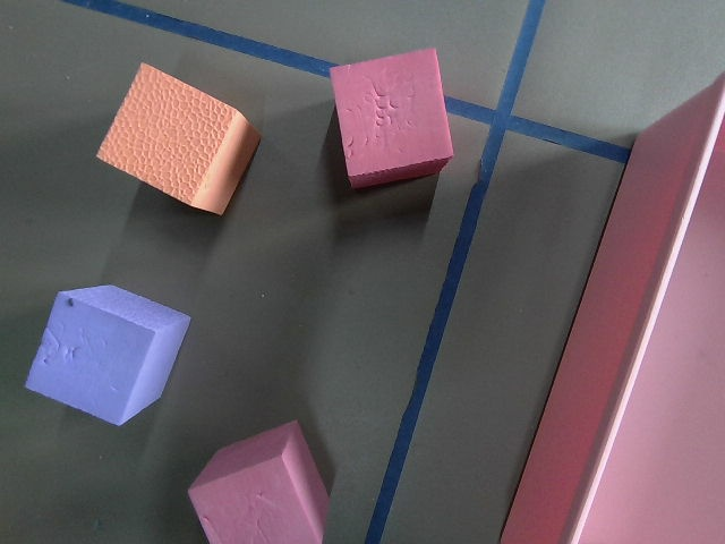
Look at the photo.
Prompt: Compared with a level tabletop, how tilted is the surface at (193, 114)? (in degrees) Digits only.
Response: 1

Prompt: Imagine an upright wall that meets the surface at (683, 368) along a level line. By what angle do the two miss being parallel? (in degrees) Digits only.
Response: 90

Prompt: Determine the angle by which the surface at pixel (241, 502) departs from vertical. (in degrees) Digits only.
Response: 89

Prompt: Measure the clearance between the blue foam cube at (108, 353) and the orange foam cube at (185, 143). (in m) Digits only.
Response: 0.068

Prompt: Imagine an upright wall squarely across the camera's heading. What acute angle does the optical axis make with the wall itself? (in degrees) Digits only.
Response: 3

